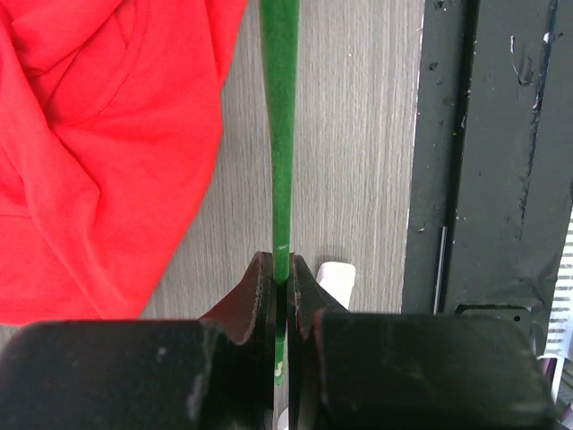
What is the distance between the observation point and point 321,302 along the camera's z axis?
0.296 feet

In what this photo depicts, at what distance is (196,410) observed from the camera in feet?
0.102

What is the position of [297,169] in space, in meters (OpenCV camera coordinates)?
(0.009, -0.040, 0.302)

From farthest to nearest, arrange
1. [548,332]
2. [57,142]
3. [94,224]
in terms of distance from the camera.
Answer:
[548,332]
[94,224]
[57,142]

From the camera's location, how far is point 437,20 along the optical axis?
290 mm

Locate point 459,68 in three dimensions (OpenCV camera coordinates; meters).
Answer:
(0.147, -0.126, 0.296)

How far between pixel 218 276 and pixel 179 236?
53 mm

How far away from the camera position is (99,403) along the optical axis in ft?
0.096

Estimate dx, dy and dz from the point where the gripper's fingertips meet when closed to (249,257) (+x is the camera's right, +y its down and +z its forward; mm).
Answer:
(-31, 19, 170)

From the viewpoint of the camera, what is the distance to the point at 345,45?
0.280 meters

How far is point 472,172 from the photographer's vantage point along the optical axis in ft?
0.997

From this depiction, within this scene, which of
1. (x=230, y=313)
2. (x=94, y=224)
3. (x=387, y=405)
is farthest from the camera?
(x=94, y=224)

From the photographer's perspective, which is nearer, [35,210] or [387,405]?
[387,405]

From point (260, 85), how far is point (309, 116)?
1.87 inches

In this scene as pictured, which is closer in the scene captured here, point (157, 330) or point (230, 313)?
point (157, 330)

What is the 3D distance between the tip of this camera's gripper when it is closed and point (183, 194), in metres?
0.167

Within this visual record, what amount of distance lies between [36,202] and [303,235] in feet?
0.722

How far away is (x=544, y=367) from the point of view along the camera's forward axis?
35.0 centimetres

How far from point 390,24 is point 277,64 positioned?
0.849 feet

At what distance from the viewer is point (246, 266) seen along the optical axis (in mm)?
321

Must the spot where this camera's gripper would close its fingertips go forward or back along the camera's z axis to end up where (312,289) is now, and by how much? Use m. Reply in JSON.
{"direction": "back", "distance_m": 0.051}

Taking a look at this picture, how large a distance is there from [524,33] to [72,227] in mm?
398

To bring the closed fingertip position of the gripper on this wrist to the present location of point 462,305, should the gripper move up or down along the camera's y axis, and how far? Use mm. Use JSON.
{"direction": "down", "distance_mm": 66}

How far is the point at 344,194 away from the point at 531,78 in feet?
0.588

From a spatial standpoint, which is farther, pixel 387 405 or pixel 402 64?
pixel 402 64

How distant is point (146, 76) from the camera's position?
276mm

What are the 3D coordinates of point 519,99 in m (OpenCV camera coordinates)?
(0.193, -0.097, 0.289)
